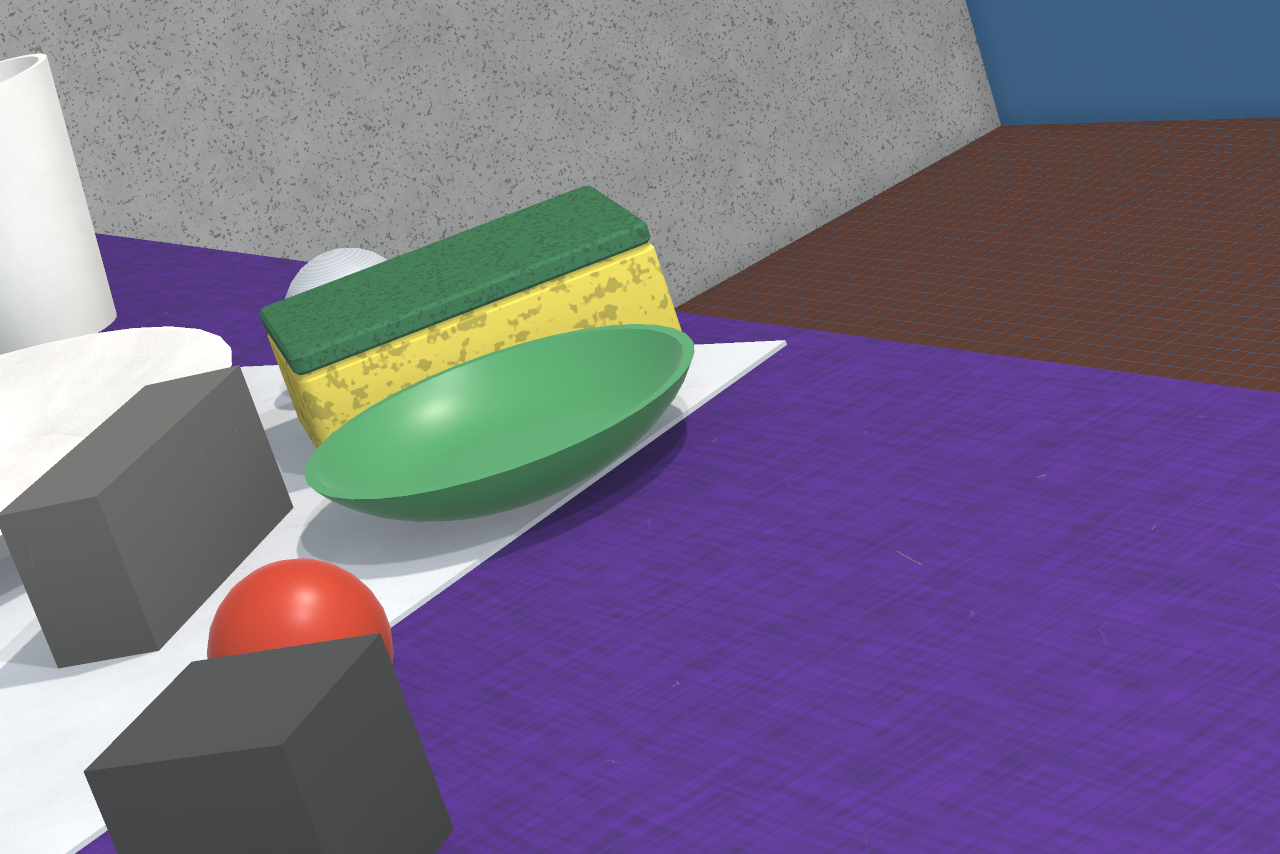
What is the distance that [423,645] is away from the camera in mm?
674

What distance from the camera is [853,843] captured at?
51.8 cm

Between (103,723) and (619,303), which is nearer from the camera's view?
(103,723)

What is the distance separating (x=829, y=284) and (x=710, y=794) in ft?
12.033

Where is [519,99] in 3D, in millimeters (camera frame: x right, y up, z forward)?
(-169, 459, 4145)

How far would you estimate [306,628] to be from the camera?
0.618 m

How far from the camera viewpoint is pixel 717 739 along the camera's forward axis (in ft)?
1.891

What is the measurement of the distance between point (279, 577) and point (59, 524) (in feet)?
0.367

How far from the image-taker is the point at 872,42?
14.910 ft

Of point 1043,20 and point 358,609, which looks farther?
point 1043,20

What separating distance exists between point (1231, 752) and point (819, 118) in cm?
402.0

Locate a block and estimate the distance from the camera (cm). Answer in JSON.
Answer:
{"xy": [274, 760], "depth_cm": 52.8}

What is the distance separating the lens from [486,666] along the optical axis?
65.0 centimetres

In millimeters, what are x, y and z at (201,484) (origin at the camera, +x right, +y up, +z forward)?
(-112, -15, 755)

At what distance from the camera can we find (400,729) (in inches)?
22.20

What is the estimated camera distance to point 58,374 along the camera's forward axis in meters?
0.961

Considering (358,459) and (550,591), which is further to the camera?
(358,459)

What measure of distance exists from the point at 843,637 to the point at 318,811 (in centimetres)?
12.4
